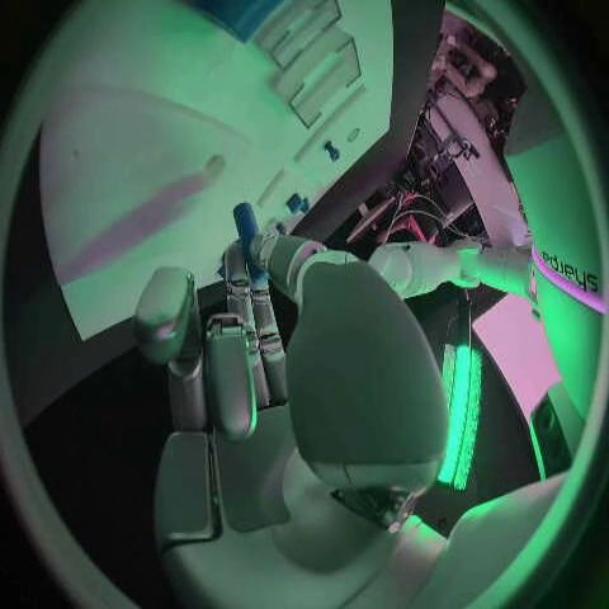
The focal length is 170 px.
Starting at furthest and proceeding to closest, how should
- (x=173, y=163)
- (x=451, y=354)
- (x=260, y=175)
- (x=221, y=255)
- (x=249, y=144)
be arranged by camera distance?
(x=451, y=354)
(x=221, y=255)
(x=260, y=175)
(x=249, y=144)
(x=173, y=163)

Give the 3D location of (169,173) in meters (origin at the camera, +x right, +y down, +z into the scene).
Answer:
(-0.097, -0.077, 0.089)

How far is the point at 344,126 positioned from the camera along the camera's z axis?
0.547ft

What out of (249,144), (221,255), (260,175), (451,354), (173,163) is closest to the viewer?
(173,163)

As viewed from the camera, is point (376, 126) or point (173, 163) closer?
point (173, 163)

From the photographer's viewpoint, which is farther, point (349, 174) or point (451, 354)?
point (451, 354)

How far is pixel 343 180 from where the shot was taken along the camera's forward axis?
33.5cm

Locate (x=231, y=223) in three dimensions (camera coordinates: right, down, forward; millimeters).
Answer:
(-90, -82, 202)

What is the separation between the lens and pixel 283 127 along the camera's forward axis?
0.130 meters

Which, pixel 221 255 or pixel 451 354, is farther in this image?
pixel 451 354

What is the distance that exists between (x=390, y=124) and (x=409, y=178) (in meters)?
0.426

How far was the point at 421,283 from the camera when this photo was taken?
33.6 centimetres

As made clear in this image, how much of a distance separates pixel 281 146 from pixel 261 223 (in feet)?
0.391

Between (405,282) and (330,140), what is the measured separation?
0.271 meters

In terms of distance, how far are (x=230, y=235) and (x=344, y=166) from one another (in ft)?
0.751

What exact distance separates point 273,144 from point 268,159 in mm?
17

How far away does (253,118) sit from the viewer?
10.3 centimetres

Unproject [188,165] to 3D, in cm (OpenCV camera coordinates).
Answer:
(-8.6, -8.4, 9.8)

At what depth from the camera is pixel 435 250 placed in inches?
13.61

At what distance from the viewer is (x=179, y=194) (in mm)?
111

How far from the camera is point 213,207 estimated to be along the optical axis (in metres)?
0.156

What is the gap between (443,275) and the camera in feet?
1.139

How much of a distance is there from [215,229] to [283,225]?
5.85 inches
